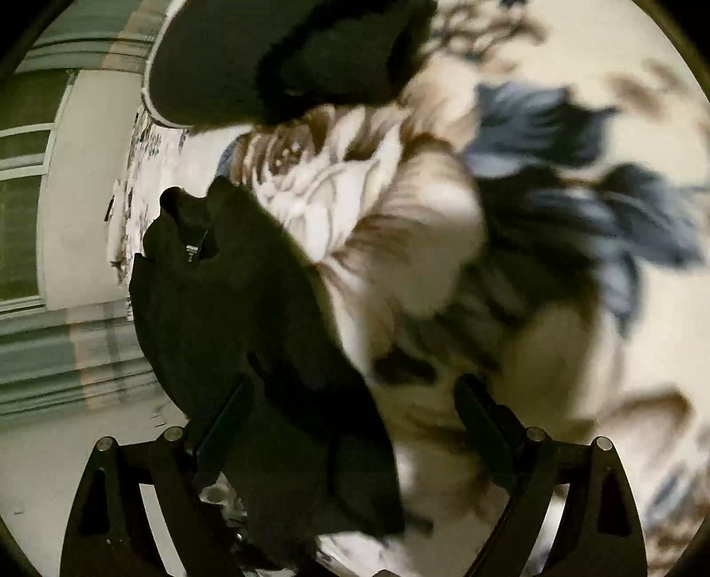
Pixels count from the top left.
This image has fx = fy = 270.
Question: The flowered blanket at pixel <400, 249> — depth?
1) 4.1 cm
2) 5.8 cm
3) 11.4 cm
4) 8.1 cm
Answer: 3

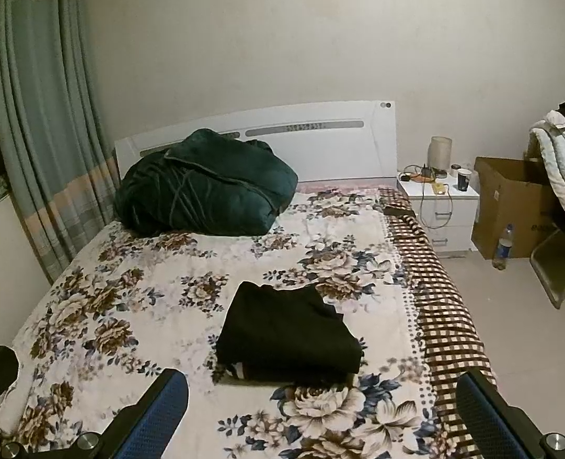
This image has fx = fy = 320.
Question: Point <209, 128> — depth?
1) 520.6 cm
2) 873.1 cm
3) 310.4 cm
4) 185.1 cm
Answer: 4

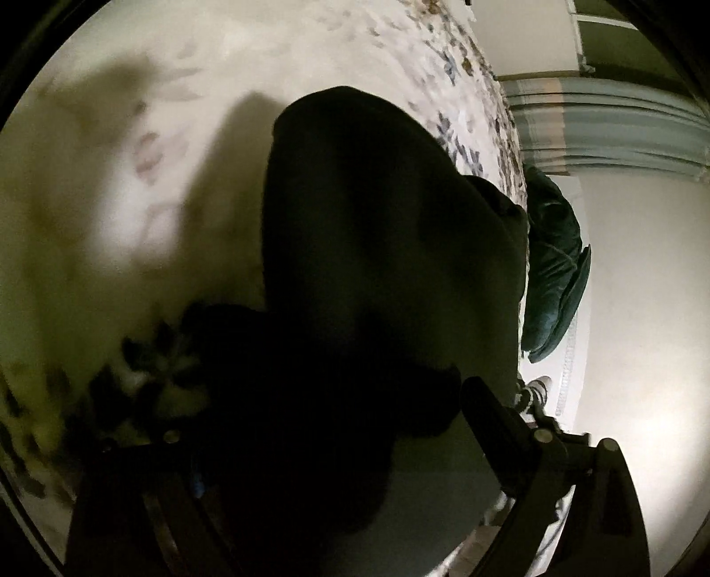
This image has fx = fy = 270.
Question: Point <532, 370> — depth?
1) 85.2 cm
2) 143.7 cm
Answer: 2

